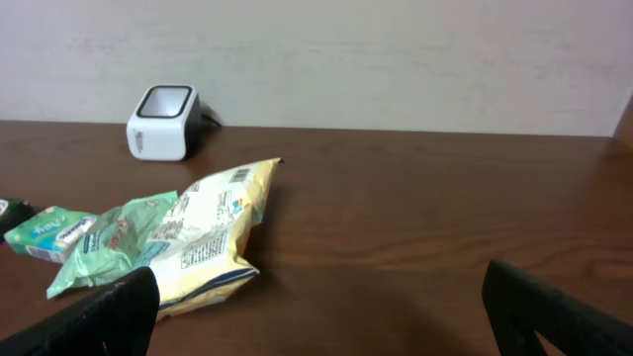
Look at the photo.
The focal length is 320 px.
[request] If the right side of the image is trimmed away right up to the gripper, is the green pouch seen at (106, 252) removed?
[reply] no
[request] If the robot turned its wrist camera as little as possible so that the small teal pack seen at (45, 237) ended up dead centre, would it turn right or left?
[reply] left
